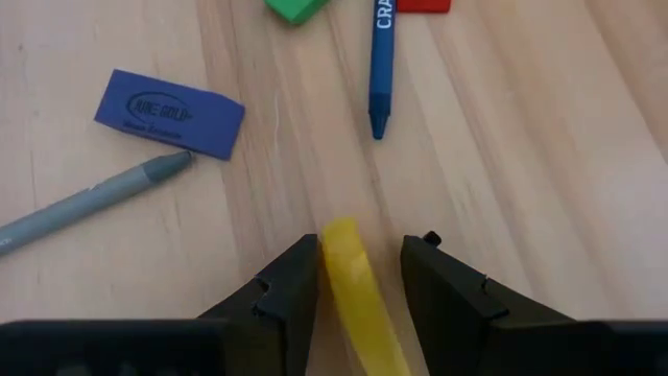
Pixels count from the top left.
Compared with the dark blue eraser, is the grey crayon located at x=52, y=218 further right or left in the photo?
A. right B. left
B
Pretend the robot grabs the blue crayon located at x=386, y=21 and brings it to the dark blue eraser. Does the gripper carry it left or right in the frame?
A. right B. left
B
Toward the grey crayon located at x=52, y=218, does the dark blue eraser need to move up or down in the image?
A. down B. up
A
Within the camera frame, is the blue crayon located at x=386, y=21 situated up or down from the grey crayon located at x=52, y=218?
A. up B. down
A
